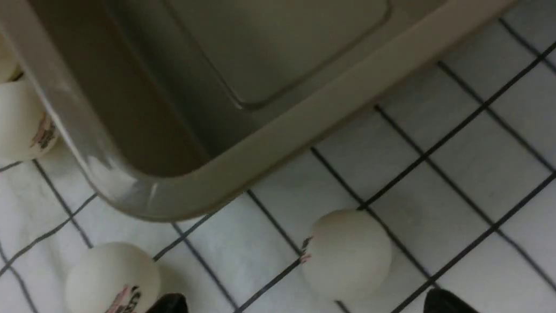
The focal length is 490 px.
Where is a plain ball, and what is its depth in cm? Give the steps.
Pixel: (348, 246)
Edges: (301, 255), (392, 255)
Size in pixels = 392 − 301 = 91 px
Actual size ≈ 3.9 cm
Depth = focal length × actual size / size in pixels = 490 × 3.9 / 91 = 21.0 cm
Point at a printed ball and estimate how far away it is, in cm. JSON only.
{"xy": [16, 132], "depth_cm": 24.0}
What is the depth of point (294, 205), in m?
0.245
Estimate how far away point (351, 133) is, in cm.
25.2
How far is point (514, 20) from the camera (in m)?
0.258
